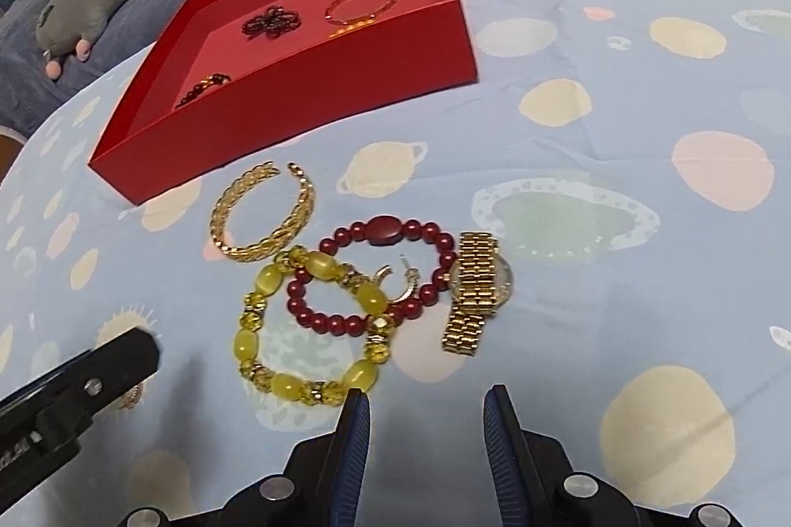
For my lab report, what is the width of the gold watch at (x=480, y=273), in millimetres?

Maybe 20 mm.

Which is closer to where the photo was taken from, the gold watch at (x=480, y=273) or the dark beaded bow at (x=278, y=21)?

That would be the gold watch.

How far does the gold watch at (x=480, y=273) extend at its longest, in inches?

Maybe 1.8 in.

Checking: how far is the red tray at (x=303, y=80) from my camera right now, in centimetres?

I'd estimate 20.0 cm.

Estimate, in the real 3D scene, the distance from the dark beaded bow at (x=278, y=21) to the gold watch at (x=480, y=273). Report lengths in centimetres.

Close to 30.1 cm.

